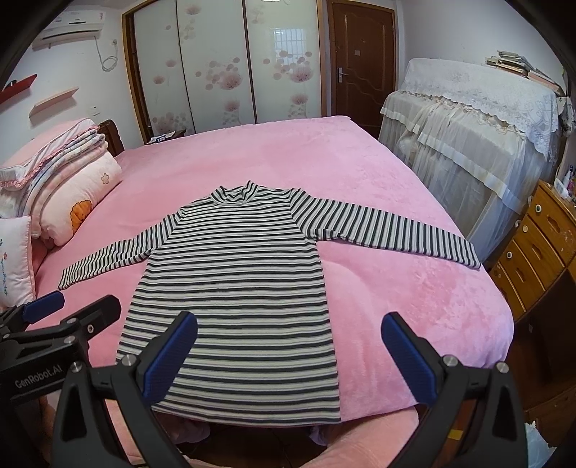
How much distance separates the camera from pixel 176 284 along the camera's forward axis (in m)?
0.42

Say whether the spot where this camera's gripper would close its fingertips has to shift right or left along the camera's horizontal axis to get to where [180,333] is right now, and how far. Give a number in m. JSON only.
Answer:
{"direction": "left", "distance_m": 0.055}

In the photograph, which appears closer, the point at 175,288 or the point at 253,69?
the point at 175,288

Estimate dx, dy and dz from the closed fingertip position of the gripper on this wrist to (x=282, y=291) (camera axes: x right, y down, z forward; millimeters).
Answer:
(-14, 41, 266)

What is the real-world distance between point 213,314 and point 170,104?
93.98 inches

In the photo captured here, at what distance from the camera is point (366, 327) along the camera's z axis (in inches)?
13.04

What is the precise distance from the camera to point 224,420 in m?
0.25

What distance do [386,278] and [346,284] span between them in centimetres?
8.3

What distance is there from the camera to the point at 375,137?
8.326ft

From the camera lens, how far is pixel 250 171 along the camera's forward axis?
0.78m

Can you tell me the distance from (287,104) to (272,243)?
6.396 ft

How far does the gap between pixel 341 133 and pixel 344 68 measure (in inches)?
70.90

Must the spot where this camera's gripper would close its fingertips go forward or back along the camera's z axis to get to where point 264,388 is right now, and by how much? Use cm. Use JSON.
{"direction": "forward", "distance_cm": 14.6}

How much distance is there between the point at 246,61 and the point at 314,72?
651mm

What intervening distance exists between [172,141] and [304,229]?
4.990 ft

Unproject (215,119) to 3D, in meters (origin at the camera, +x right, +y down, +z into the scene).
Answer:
(-0.760, -1.330, 1.896)

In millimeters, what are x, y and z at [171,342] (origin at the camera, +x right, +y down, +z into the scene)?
(-54, 43, 85)

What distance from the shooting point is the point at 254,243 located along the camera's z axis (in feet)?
1.60

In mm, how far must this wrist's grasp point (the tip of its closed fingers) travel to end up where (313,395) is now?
223

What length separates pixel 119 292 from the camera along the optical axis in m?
0.41

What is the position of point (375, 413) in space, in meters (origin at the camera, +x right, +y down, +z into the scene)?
(0.129, 0.248, 0.244)

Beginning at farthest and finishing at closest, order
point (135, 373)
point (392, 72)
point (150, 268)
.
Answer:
1. point (392, 72)
2. point (150, 268)
3. point (135, 373)

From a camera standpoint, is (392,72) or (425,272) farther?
(392,72)

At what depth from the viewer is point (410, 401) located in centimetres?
23.9

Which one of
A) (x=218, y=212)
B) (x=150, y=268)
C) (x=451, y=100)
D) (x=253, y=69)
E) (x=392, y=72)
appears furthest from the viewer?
(x=392, y=72)

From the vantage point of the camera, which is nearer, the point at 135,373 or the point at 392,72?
the point at 135,373

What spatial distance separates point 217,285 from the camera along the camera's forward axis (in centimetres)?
41.0
